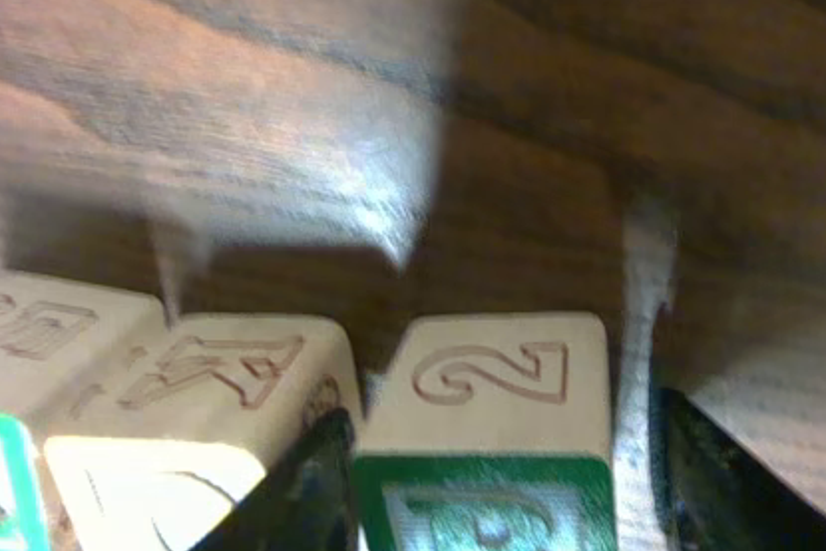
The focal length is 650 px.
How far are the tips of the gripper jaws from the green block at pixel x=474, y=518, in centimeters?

2.0 centimeters

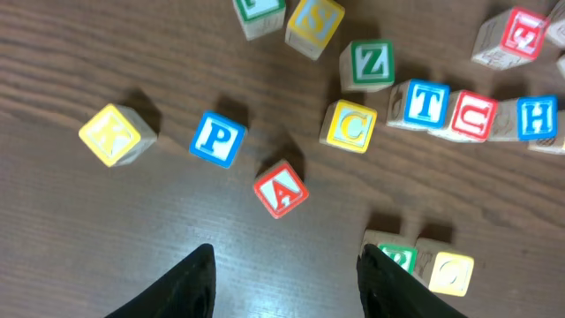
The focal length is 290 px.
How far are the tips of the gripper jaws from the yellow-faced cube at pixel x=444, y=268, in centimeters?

17.2 centimeters

